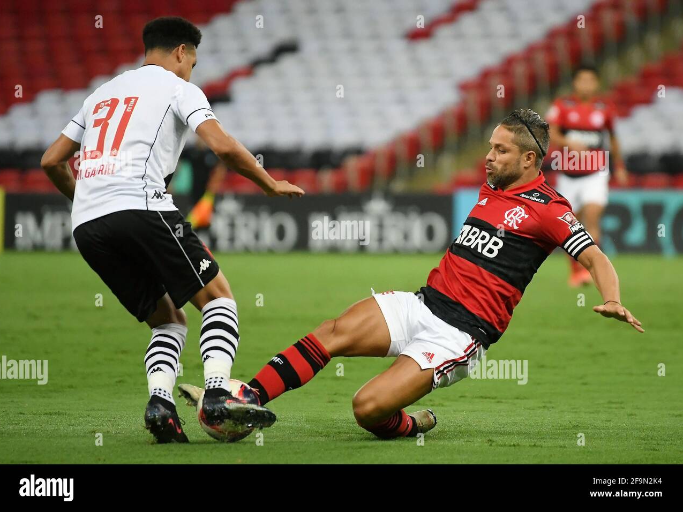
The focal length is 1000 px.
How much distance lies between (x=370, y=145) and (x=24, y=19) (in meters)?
8.94

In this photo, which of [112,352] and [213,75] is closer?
[112,352]

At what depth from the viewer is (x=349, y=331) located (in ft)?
15.6

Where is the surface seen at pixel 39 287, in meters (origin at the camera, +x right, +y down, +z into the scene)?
(-3.35, 0.35, 11.15)

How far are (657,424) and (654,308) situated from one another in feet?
16.1

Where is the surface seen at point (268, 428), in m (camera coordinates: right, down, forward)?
(-0.36, 0.85, 4.95)

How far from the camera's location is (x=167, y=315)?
16.2ft

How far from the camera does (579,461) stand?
4.21 m

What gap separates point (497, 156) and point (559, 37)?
1557 cm

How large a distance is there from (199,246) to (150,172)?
1.38 feet

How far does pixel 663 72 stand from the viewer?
63.1 feet

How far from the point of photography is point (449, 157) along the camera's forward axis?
61.5 feet

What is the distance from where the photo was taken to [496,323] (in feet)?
16.0

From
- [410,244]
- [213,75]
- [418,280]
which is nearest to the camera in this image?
[418,280]

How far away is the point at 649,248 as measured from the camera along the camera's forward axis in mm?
15191

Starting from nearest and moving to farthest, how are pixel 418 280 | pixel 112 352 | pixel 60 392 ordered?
pixel 60 392 → pixel 112 352 → pixel 418 280

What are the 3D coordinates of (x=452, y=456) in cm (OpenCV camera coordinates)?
(48, 86, 432)

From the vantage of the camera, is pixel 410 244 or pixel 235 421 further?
pixel 410 244

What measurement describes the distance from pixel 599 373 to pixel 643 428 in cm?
183

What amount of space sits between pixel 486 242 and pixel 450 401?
144cm

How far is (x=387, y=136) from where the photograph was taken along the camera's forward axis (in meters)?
19.1

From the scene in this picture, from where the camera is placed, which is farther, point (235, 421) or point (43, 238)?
point (43, 238)

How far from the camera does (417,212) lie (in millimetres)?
15392
